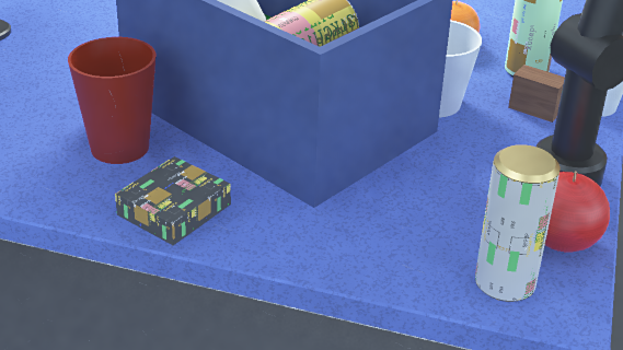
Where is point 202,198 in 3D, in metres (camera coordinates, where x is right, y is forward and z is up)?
(-0.103, 0.928, -0.022)

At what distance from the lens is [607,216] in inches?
35.22

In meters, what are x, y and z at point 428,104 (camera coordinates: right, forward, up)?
(0.125, 1.050, 0.075)

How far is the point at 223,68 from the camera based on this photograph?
3.200 ft

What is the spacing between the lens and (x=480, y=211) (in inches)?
38.23

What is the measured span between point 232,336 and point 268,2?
0.906 m

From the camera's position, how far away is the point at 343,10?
102.7cm

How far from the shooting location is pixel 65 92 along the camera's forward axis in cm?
113.4

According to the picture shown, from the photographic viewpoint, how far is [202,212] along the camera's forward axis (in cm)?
92.9

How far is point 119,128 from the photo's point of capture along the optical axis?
0.987 m

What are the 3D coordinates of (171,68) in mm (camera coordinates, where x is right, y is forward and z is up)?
(-149, 1039, 114)

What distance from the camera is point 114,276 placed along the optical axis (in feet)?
6.703

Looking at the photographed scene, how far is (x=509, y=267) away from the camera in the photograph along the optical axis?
0.838m
